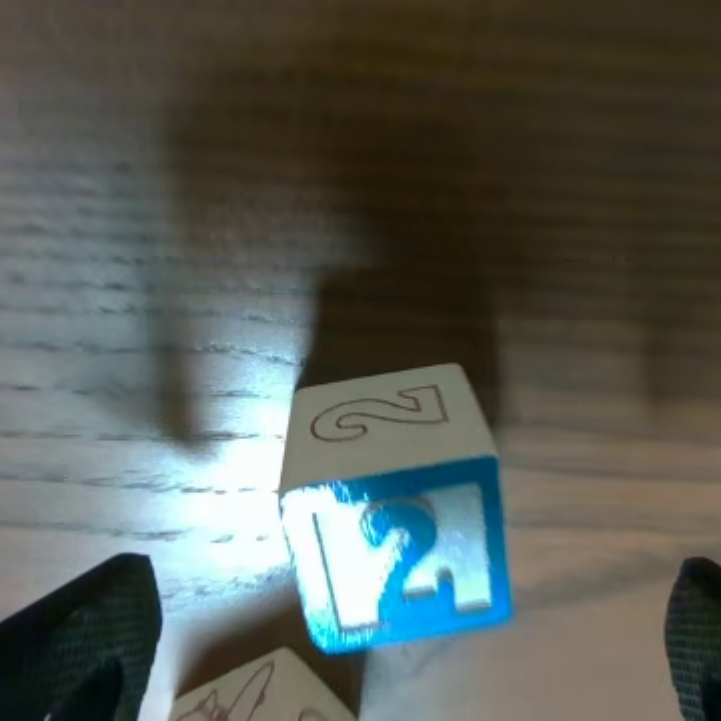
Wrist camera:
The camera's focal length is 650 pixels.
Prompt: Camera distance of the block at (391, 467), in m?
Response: 0.084 m

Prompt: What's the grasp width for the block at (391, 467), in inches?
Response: 1.1 in

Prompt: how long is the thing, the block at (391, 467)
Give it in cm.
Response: 4.1 cm

